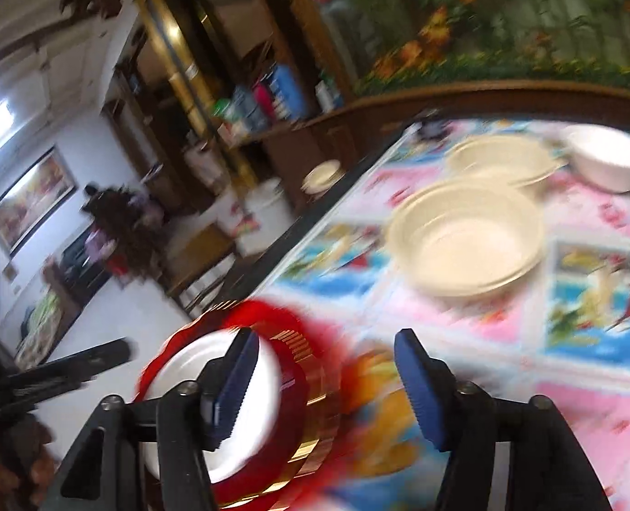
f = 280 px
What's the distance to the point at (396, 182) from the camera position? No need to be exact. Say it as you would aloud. sixteen inches
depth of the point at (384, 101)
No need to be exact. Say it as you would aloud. forty-seven inches
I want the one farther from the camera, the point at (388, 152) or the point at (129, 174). the point at (129, 174)
